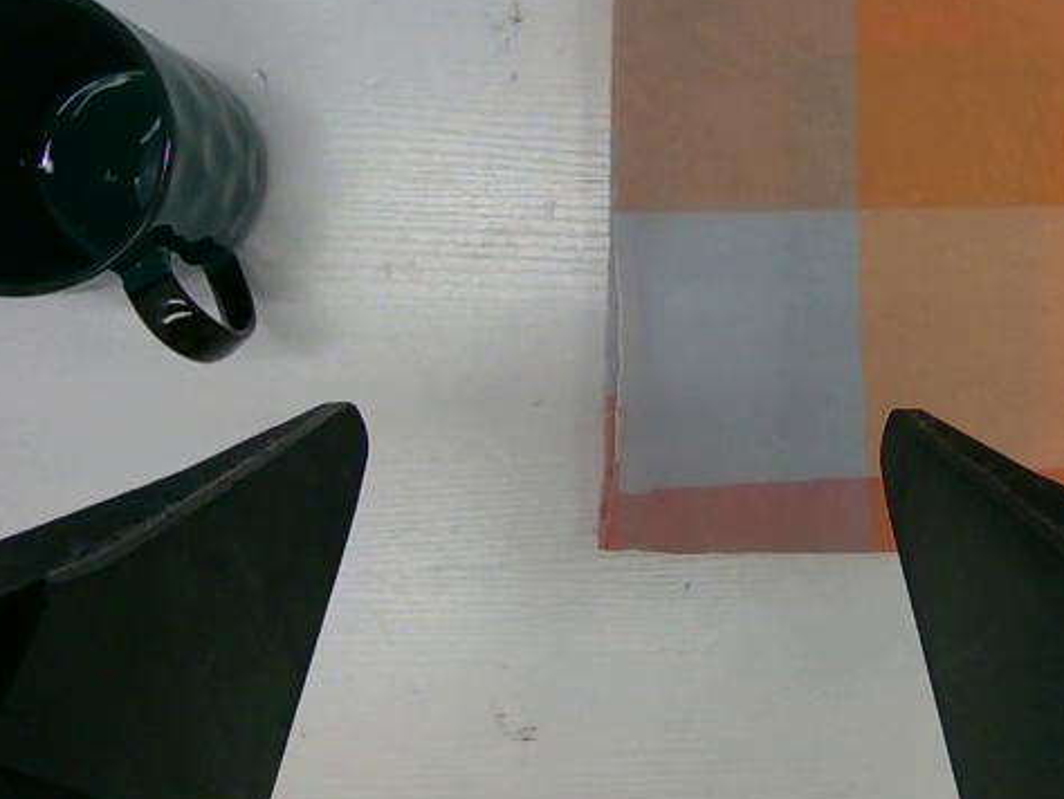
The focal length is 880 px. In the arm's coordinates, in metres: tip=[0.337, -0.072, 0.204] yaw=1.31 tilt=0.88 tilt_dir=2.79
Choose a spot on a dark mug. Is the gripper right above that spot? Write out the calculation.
Dark mug: pixel (104, 153)
Where the gripper would land: (589, 366)
Offset right in the image ≈ -0.175 m
Offset up in the image ≈ 0.078 m
Image right, in the arm's axes = (cos(yaw), sin(yaw)) = (cos(1.31), sin(1.31)) = (0.258, 0.966)
Image up, in the arm's axes = (-sin(yaw), cos(yaw)) = (-0.966, 0.258)
Move = offset right · image right + offset up · image up = -0.175 · (0.258, 0.966) + 0.078 · (-0.966, 0.258) = (-0.120, -0.149) m
Goal = tip + move = (0.337, -0.072) + (-0.120, -0.149) = (0.217, -0.221) m
Distance to move = √((-0.120)² + (-0.149)²) = 0.191 m
Lined up (within 0.02 m)? 0.191 ≥ 0.02, so no
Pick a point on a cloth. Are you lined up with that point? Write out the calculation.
Cloth: pixel (1002, 72)
Where the gripper would land: (589, 366)
Offset right in the image ≈ 0.159 m
Offset up in the image ≈ 0.114 m
Image right, in the arm's axes = (cos(yaw), sin(yaw)) = (cos(1.31), sin(1.31)) = (0.258, 0.966)
Image up, in the arm's axes = (-sin(yaw), cos(yaw)) = (-0.966, 0.258)
Move = offset right · image right + offset up · image up = 0.159 · (0.258, 0.966) + 0.114 · (-0.966, 0.258) = (-0.069, 0.183) m
Goal = tip + move = (0.337, -0.072) + (-0.069, 0.183) = (0.268, 0.111) m
Distance to move = √((-0.069)² + 0.183²) = 0.196 m
Lined up (within 0.02 m)? 0.196 ≥ 0.02, so no
